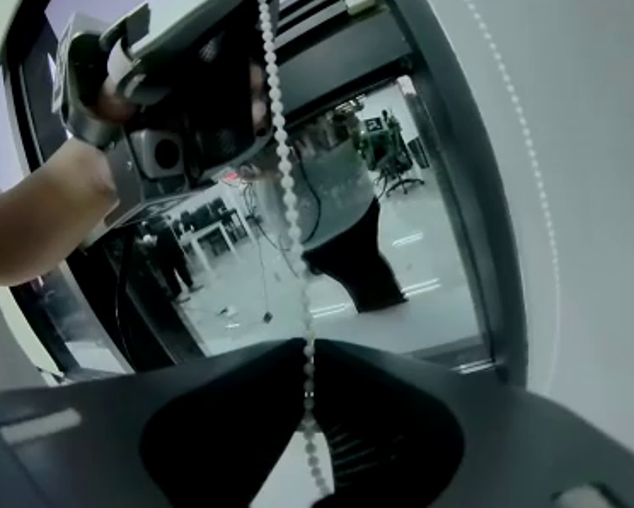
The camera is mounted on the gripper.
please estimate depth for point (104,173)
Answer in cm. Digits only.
15.8
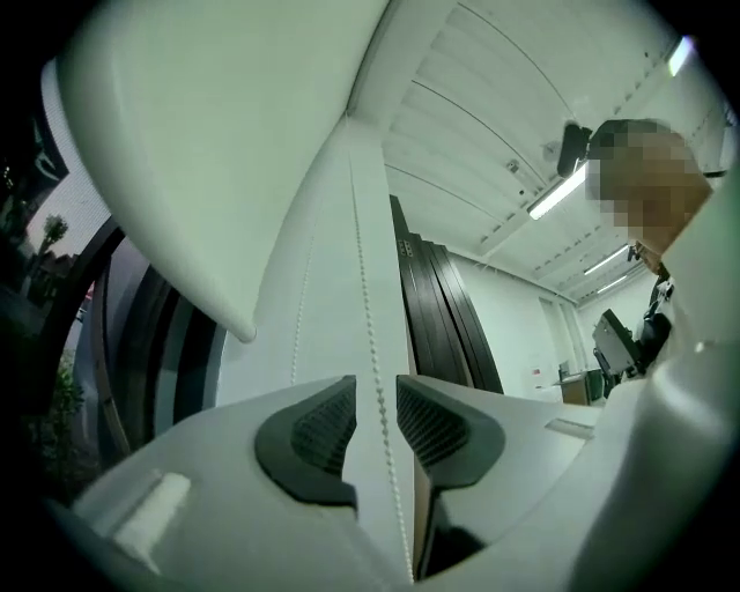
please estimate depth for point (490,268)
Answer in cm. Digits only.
266.8
